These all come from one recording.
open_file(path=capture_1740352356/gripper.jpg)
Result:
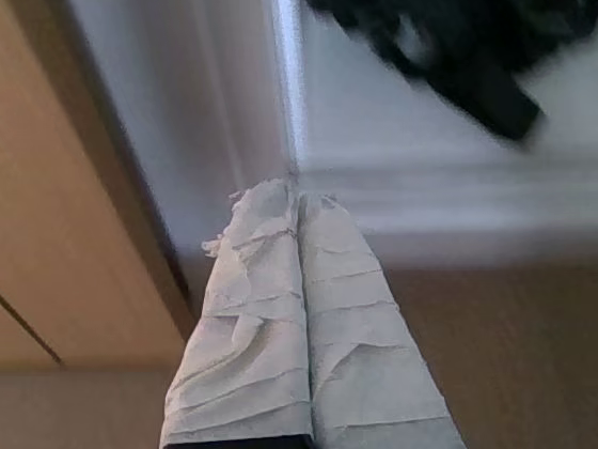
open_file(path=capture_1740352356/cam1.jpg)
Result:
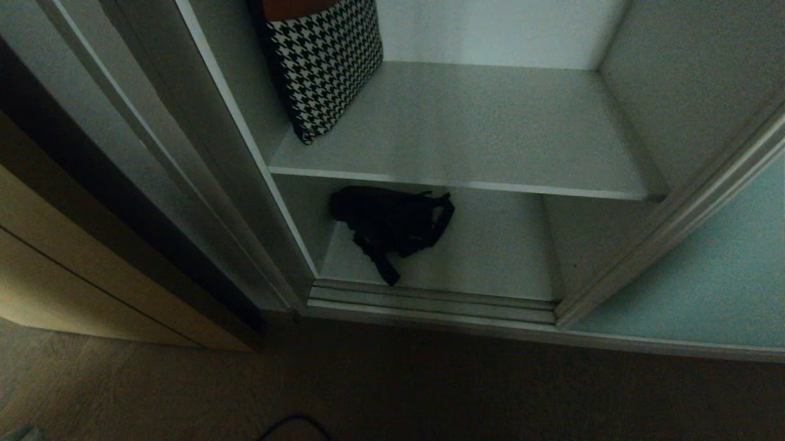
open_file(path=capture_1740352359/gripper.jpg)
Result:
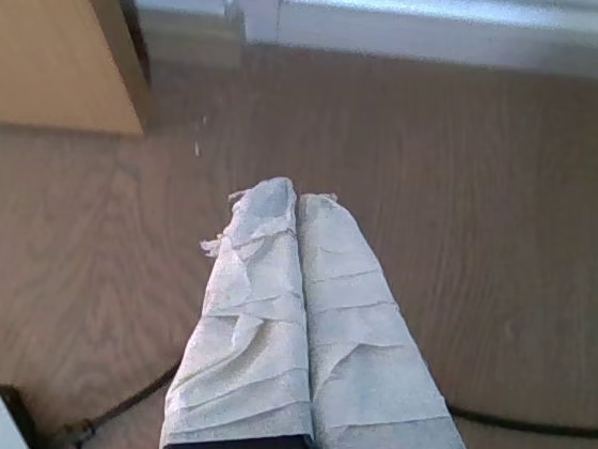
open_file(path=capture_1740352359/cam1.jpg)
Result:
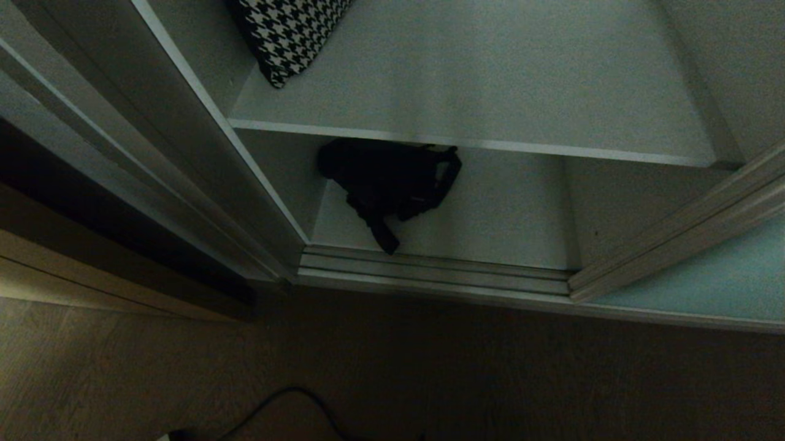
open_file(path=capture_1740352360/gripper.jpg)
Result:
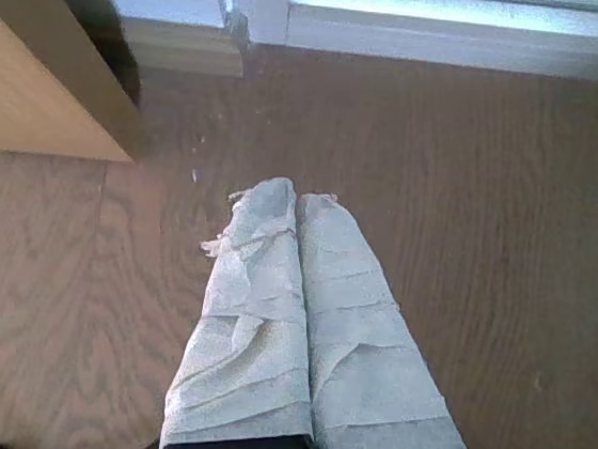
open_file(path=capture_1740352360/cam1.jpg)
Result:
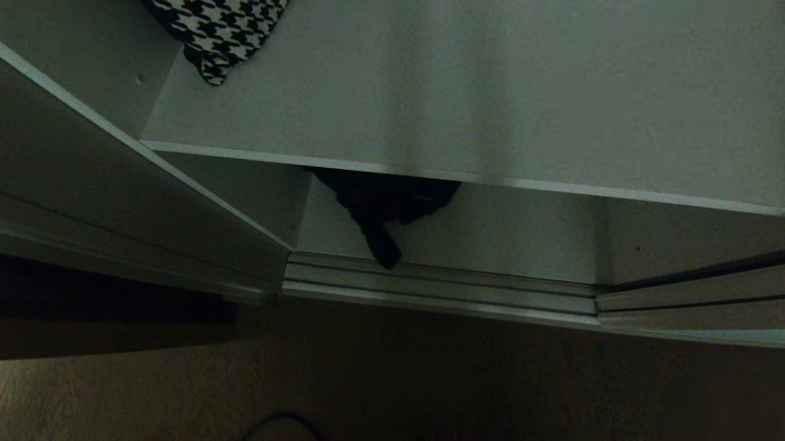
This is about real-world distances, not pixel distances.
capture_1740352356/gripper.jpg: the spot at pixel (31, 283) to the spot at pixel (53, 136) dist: 20.0 cm
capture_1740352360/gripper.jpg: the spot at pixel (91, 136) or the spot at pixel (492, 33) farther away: the spot at pixel (492, 33)
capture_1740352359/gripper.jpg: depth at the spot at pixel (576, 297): 66.8 cm
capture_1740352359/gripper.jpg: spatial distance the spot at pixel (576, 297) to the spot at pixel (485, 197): 12.3 cm
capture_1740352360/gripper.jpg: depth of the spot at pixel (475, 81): 62.9 cm
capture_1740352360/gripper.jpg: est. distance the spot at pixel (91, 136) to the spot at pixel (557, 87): 40.6 cm
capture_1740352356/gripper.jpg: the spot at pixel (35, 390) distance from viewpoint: 74.2 cm
